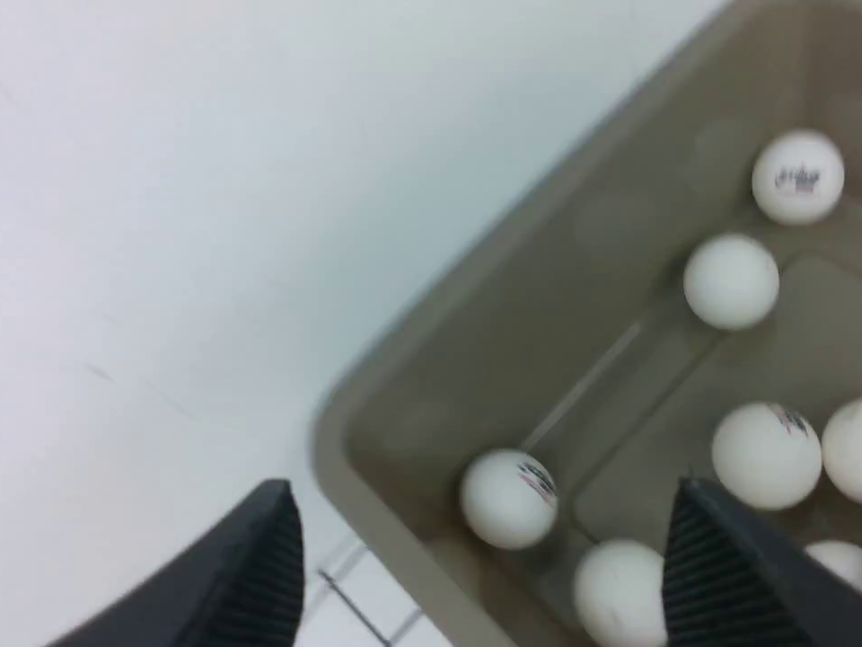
Judging by the image, how wide do you think the ball at column 731, row 281 is? Tell me briefly.
Answer: The ball at column 731, row 281 is approximately 40mm in width.
